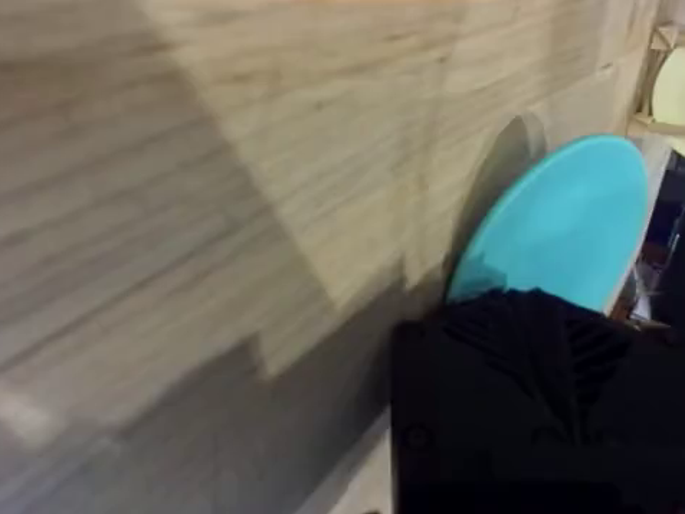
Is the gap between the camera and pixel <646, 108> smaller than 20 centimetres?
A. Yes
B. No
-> B
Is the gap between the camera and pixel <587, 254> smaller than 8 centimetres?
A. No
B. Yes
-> A
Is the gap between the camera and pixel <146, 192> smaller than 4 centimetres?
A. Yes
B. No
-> B
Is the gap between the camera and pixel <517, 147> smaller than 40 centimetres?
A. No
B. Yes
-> B
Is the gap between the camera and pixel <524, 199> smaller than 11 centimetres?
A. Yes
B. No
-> B
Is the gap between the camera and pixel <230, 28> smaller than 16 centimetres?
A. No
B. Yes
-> B
